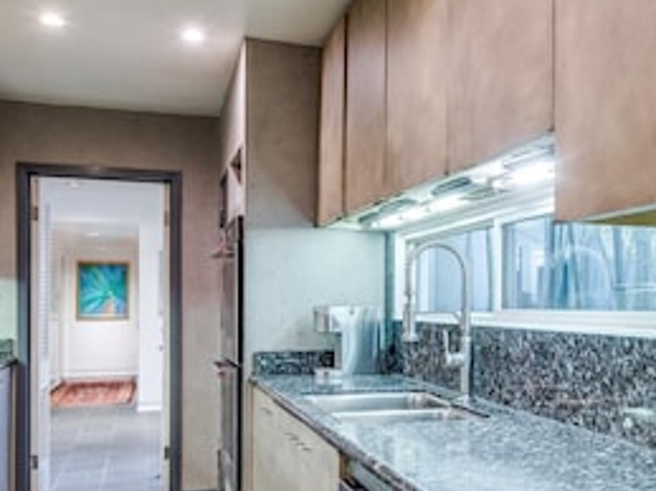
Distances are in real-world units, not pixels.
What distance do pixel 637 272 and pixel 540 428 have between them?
0.47 metres

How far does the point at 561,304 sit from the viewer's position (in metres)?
2.05

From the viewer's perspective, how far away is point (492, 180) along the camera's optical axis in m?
1.95

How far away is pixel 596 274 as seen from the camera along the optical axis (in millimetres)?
1862

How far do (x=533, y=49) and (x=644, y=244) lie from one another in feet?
1.81

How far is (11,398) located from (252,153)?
2.20m

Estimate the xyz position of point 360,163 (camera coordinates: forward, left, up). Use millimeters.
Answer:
(2667, -139, 301)

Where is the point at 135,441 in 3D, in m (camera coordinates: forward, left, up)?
(6.39, 1.66, -1.75)

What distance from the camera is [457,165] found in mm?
1827

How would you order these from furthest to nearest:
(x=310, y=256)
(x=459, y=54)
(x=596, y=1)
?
(x=310, y=256), (x=459, y=54), (x=596, y=1)

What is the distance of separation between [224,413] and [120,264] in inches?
288

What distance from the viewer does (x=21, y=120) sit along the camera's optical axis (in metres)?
4.51

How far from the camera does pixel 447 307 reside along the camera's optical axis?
285cm

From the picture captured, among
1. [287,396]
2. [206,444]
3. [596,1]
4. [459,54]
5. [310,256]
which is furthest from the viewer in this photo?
[206,444]

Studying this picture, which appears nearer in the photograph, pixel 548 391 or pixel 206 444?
pixel 548 391

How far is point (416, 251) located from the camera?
241 cm

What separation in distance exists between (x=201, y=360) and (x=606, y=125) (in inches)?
146

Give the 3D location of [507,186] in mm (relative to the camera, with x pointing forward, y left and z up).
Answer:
(1992, -524, 167)

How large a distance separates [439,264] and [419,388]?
565 millimetres

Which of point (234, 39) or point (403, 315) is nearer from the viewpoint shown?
point (403, 315)

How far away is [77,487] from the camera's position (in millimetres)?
4931

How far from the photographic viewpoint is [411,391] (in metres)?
2.61

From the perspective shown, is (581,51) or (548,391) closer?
(581,51)
